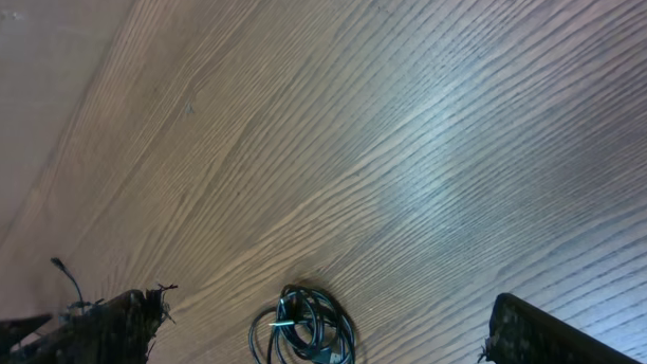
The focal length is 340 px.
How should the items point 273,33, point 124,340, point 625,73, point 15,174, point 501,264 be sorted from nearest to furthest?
point 124,340
point 625,73
point 501,264
point 273,33
point 15,174

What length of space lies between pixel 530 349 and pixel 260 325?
1.410 feet

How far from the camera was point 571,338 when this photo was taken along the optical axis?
0.220 feet

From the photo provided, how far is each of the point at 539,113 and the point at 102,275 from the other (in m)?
0.703

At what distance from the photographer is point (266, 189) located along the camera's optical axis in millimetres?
420

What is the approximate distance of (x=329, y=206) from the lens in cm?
38.4

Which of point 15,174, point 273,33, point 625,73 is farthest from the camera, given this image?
point 15,174

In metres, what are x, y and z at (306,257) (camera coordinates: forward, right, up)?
(0.409, -0.021, -0.090)

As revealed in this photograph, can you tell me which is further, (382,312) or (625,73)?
(382,312)

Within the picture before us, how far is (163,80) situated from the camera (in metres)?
0.474

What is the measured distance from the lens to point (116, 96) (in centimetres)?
52.3

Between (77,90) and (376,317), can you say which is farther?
(77,90)

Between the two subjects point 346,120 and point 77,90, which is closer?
point 346,120

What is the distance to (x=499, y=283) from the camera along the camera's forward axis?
1.033 feet

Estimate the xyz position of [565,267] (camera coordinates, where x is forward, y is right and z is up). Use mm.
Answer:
(289, 207, -73)

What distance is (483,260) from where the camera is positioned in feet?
1.044

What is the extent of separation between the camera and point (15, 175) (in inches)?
24.97

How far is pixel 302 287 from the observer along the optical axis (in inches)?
15.79

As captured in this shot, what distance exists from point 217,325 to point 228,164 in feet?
0.783

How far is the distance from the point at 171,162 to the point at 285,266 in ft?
0.735

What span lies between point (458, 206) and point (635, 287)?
0.146 meters

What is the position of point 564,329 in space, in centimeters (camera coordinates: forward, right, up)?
(7.0, 5.0, -3.1)

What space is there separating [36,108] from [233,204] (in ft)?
1.229
